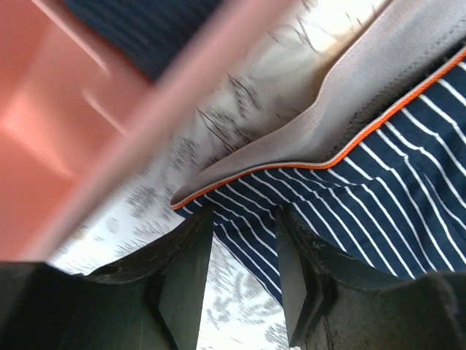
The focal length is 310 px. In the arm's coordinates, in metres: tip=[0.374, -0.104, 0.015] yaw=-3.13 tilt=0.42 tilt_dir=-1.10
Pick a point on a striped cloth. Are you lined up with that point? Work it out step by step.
Striped cloth: pixel (432, 202)
Where the gripper would land: (242, 216)
Offset right in the image ≈ 0.082 m
Offset up in the image ≈ 0.016 m
Image right, in the arm's axes = (cos(yaw), sin(yaw)) = (cos(-3.13), sin(-3.13)) = (-1.000, -0.012)
Image up, in the arm's axes = (-sin(yaw), cos(yaw)) = (0.012, -1.000)
Move = offset right · image right + offset up · image up = 0.082 · (-1.000, -0.012) + 0.016 · (0.012, -1.000) = (-0.082, -0.017) m
Goal = tip + move = (0.374, -0.104) + (-0.082, -0.017) = (0.292, -0.121) m
Distance to move = √((-0.082)² + (-0.017)²) = 0.084 m
Lined up (within 0.02 m)? 0.084 ≥ 0.02, so no
